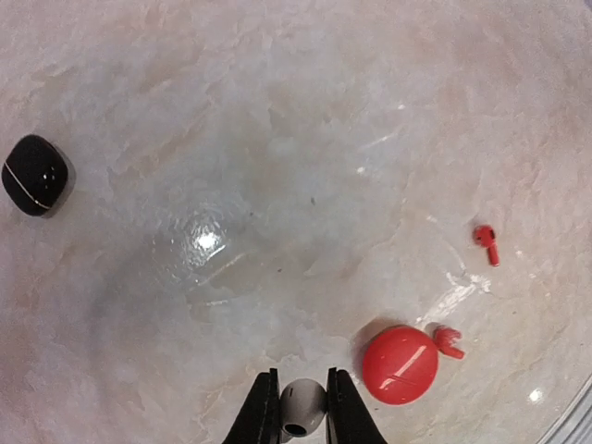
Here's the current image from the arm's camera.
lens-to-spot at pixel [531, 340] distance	209 millimeters.
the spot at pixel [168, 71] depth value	201 millimeters.
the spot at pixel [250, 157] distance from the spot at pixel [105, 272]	118 millimeters.
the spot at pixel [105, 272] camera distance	182 millimeters.
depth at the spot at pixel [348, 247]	200 millimeters.
